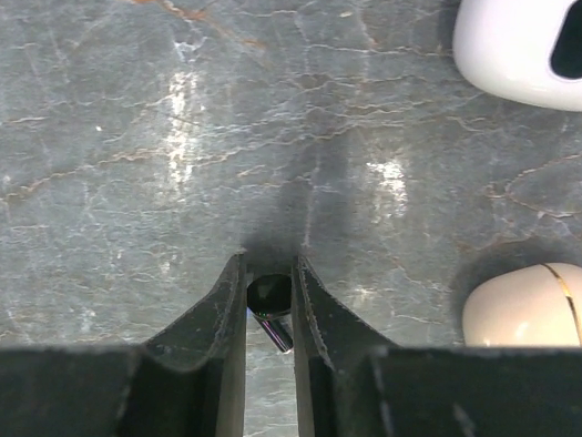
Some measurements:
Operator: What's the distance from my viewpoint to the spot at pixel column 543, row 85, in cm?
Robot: 11.1 cm.
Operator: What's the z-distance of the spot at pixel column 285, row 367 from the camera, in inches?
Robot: 6.5 in.
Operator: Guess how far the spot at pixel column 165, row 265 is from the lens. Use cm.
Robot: 15.5 cm.
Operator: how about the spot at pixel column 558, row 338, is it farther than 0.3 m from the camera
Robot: No.
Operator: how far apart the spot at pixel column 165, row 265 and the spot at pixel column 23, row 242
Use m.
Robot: 0.053 m.
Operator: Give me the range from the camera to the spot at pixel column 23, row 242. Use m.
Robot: 0.154 m.
